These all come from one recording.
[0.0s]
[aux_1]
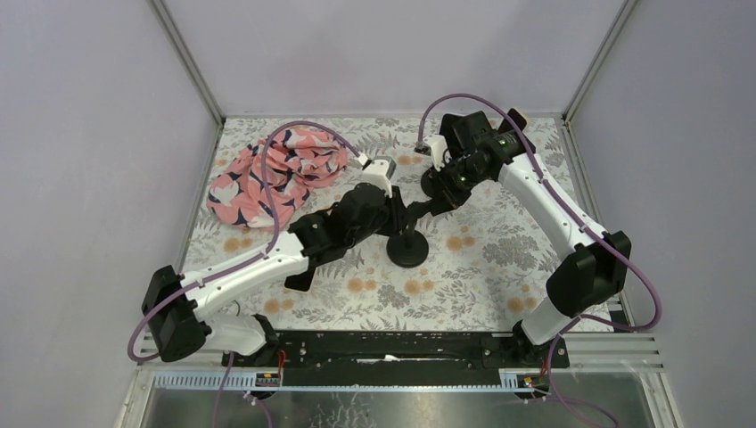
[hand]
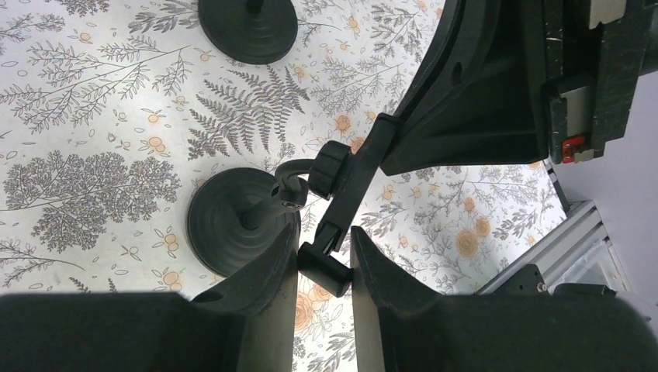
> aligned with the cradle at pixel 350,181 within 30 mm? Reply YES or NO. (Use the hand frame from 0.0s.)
YES.
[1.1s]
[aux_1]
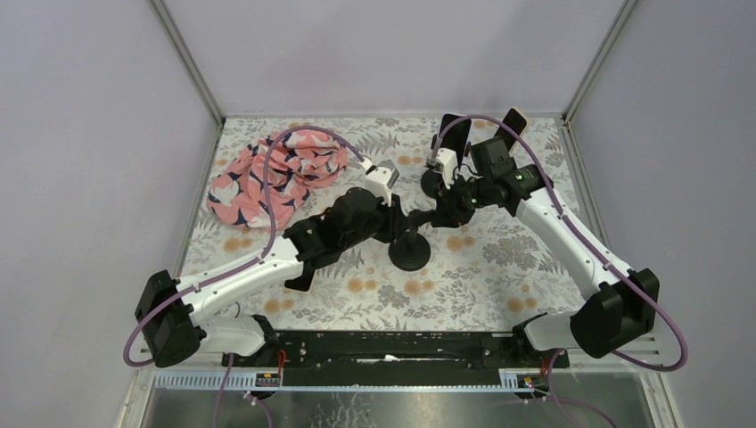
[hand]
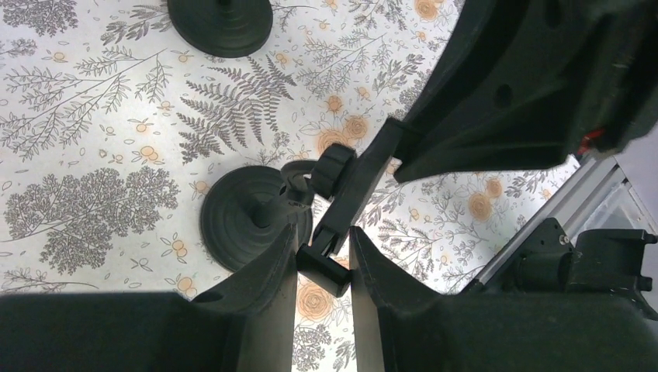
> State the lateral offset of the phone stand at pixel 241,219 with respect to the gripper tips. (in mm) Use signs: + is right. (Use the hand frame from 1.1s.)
-85
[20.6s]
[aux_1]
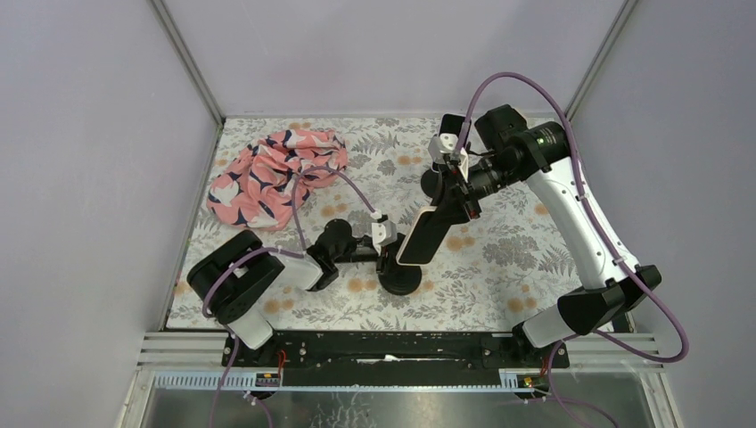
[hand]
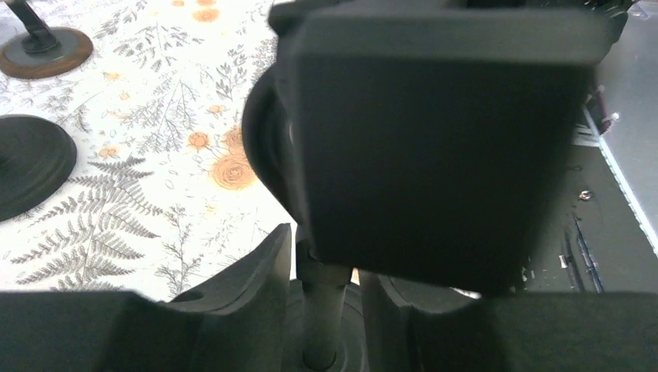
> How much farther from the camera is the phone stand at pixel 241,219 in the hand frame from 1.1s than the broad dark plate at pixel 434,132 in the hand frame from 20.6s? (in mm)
278
